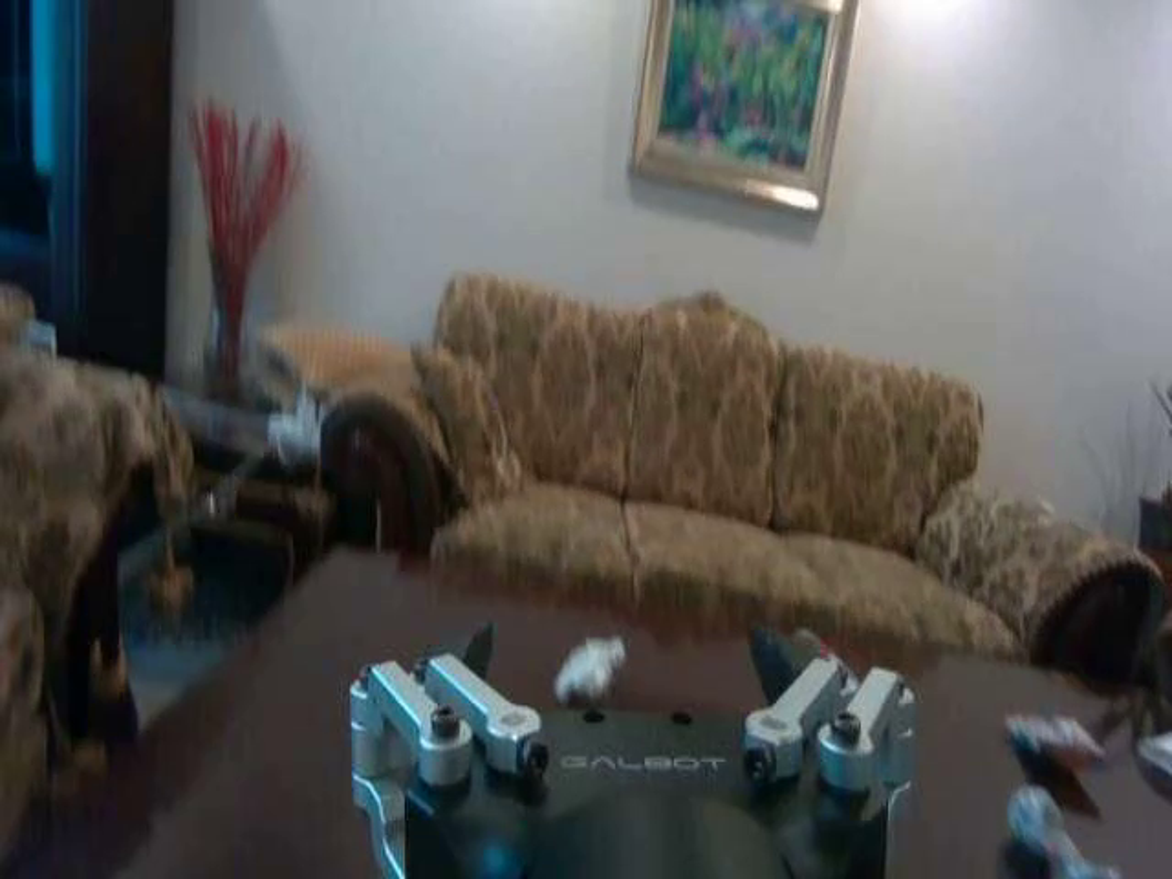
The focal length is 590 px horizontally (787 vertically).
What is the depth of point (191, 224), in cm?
232.4
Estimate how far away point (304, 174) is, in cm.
232.4
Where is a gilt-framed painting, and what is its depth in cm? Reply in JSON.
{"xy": [742, 74], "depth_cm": 231.5}
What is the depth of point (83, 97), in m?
1.886
